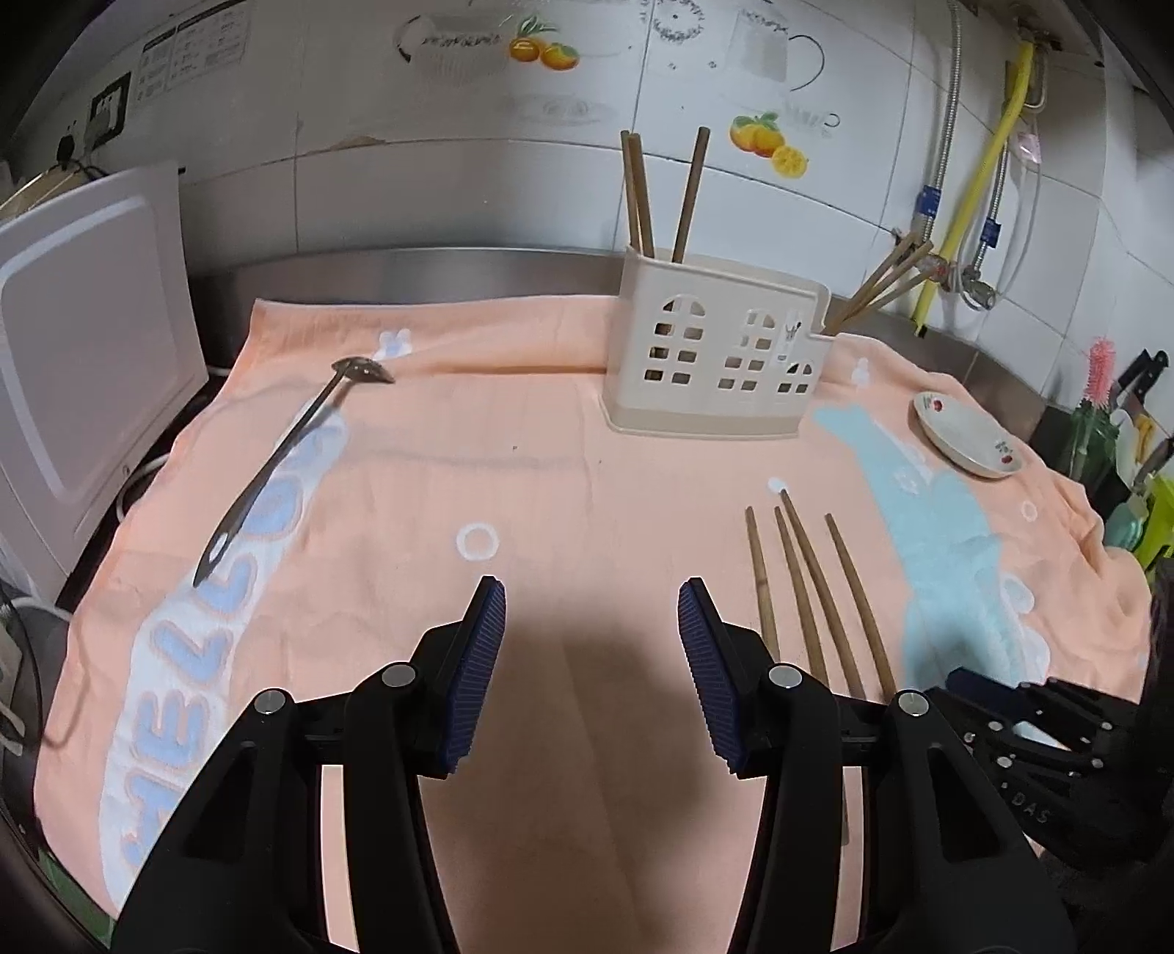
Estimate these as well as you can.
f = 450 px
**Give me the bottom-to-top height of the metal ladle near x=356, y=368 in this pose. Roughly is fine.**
3cm

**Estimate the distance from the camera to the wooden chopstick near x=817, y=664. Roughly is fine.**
21cm

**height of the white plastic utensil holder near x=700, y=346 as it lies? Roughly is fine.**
14cm

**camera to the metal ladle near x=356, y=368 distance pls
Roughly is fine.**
33cm

